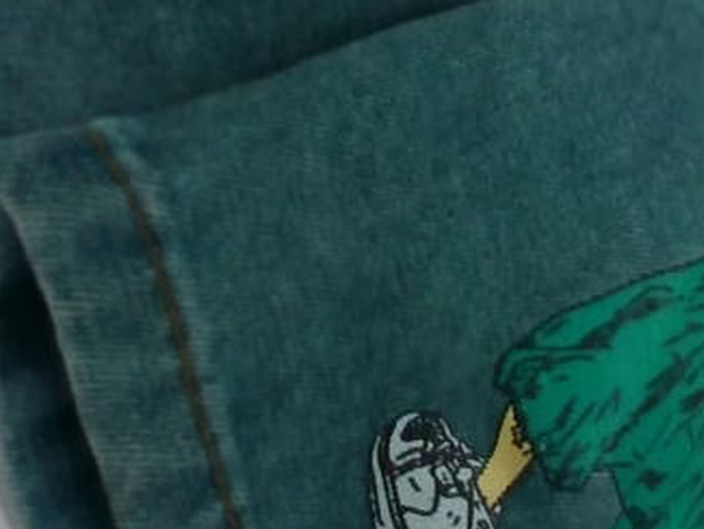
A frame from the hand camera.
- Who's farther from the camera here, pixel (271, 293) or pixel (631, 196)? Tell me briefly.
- Probably pixel (631, 196).
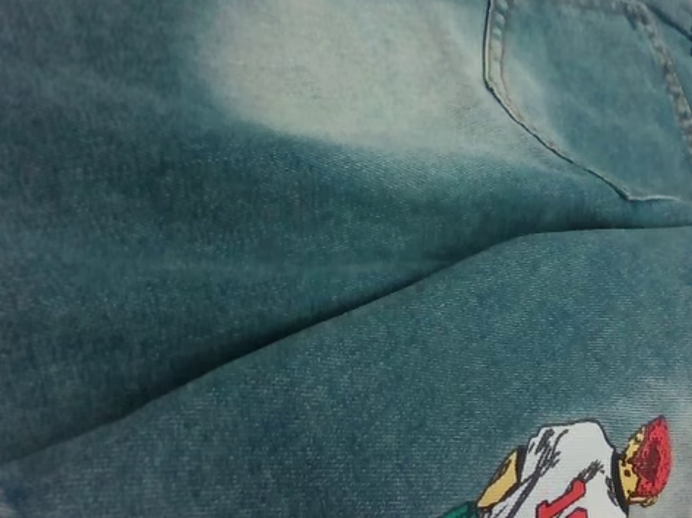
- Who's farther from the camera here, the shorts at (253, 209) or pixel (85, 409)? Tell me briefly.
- Probably the shorts at (253, 209).
